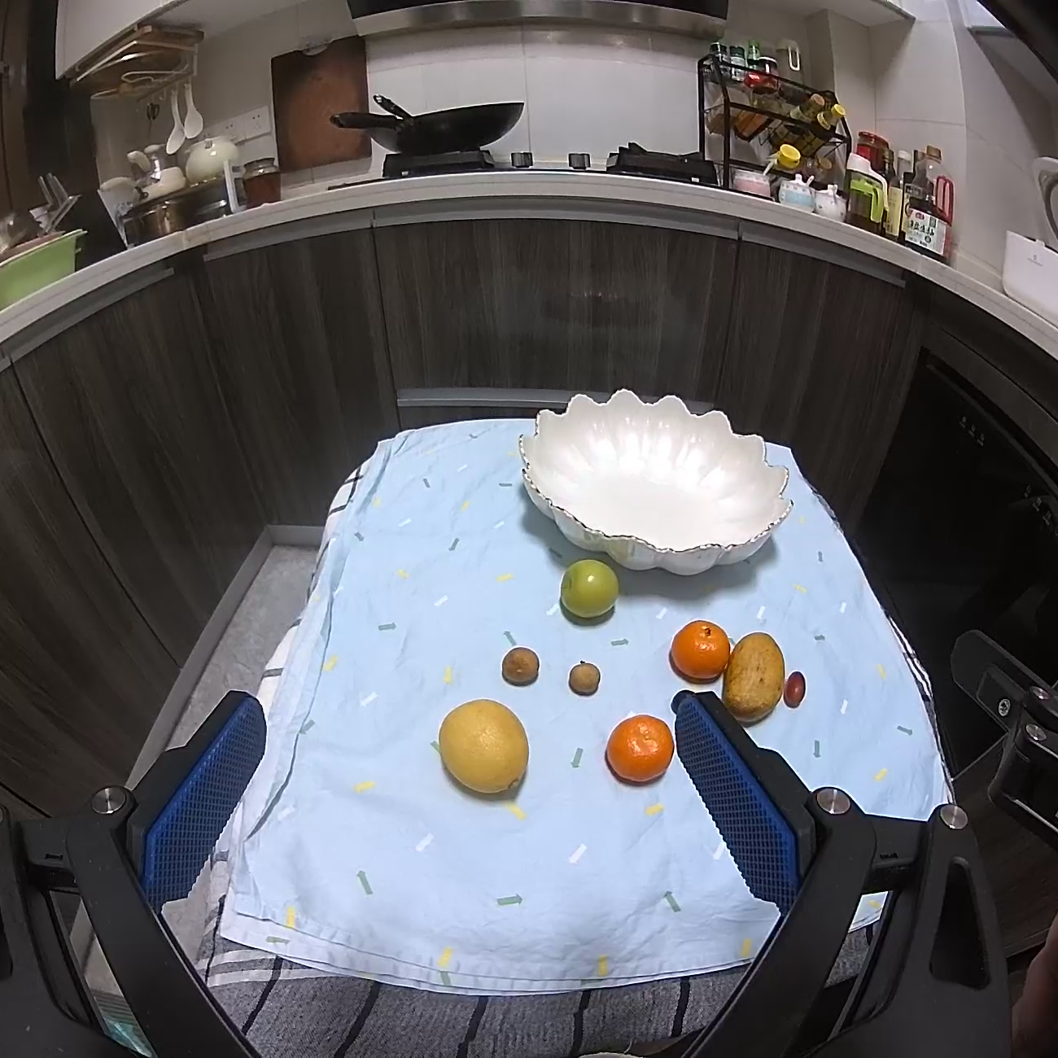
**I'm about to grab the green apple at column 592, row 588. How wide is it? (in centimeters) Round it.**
5 cm.

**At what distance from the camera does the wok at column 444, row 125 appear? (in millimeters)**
680 mm.

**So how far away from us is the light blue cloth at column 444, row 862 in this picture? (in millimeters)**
266 mm.

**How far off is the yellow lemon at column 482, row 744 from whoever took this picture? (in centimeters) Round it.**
28 cm.

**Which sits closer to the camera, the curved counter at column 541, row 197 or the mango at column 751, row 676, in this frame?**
The mango.

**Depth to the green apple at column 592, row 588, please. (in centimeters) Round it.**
39 cm.

